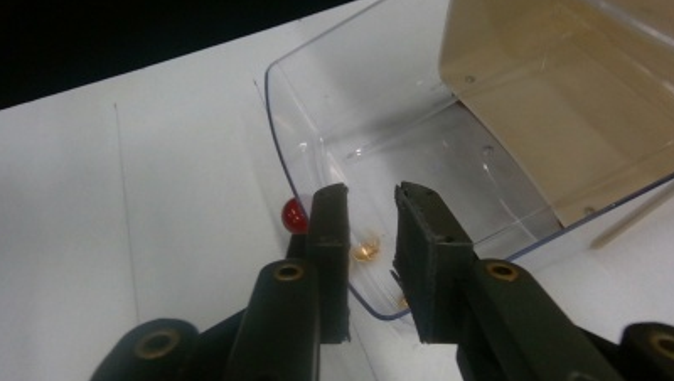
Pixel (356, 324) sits 159 millimetres from the camera.
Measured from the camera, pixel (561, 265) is 164 millimetres away.
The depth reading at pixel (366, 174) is 198 millimetres.
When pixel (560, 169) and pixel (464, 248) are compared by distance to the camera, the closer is pixel (464, 248).
